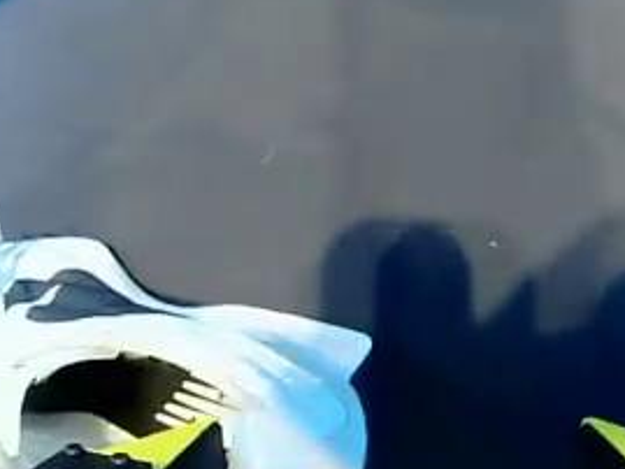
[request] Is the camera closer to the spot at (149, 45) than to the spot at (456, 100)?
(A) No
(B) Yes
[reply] A
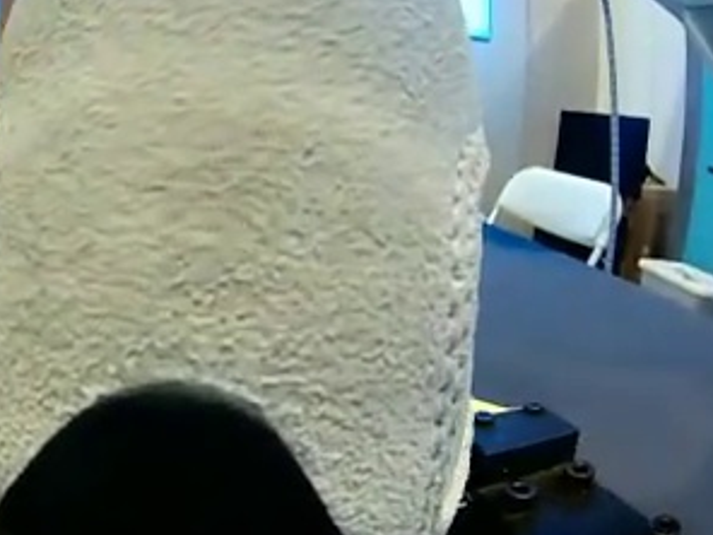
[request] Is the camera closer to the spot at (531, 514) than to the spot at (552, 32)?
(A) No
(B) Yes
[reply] B
